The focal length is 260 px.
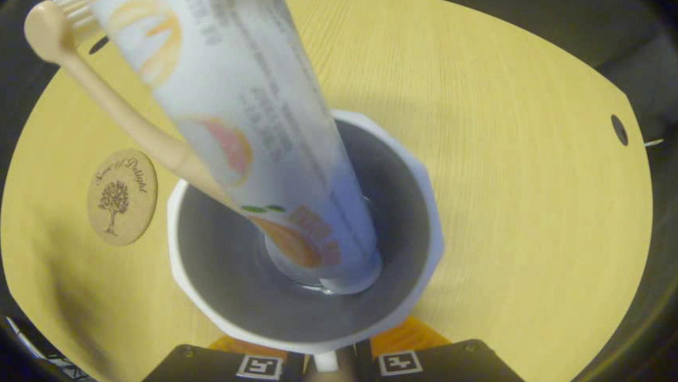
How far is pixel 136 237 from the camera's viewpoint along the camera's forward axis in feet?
0.51

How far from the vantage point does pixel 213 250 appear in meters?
0.08

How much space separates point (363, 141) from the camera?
0.08 metres

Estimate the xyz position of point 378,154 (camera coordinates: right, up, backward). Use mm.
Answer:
(12, 13, -79)

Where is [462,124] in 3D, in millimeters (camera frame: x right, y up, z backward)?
(102, 60, -185)

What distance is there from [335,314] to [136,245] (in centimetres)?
17.9

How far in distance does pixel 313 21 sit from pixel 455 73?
15.7 cm

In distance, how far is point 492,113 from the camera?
0.620ft

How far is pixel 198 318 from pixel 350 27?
32.6 centimetres

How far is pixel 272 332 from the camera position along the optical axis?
0.212ft

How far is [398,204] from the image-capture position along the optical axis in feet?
0.28

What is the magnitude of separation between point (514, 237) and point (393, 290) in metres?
0.15

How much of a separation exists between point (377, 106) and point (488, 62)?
0.15m

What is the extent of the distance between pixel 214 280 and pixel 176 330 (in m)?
0.14

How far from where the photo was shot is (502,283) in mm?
155

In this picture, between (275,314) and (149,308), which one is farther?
(149,308)

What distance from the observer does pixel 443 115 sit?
187 millimetres

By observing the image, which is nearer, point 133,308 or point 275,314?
point 275,314

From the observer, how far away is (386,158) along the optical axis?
0.08 m

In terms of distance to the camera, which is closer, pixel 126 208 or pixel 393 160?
pixel 393 160

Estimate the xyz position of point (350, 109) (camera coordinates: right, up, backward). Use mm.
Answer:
(9, 71, -186)
